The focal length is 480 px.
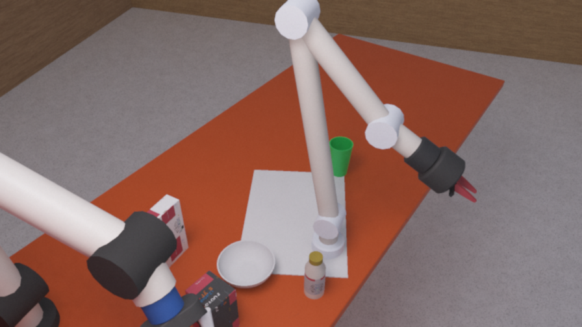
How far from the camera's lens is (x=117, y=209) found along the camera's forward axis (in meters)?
1.296

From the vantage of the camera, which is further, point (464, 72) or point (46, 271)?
point (464, 72)

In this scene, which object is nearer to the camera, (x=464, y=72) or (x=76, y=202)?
(x=76, y=202)

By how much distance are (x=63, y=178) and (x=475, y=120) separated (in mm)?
2133

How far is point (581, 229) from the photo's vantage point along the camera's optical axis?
2.362 meters

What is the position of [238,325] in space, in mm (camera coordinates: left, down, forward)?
(111, 341, 1019)

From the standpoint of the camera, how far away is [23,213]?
69.3 centimetres

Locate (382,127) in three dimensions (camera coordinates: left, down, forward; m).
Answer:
(-0.170, -0.067, 0.893)

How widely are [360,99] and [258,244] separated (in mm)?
458

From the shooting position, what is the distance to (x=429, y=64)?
1.941 m

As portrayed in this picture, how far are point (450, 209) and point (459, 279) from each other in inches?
17.60

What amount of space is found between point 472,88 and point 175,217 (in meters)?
1.235

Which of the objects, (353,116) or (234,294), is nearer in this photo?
(234,294)

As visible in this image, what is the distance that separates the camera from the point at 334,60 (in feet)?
2.815

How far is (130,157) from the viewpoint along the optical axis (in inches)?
109.61

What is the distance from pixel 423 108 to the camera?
5.547 ft

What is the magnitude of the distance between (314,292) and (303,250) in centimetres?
14.1

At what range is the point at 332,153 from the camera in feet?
4.414

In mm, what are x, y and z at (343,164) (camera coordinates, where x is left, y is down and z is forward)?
(-149, 3, 1364)

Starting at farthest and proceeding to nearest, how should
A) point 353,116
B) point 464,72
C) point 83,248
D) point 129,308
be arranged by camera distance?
1. point 464,72
2. point 353,116
3. point 129,308
4. point 83,248

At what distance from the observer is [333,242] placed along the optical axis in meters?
1.151

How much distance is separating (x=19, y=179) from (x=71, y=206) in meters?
0.082

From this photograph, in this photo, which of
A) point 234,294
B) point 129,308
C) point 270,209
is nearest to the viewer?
point 234,294
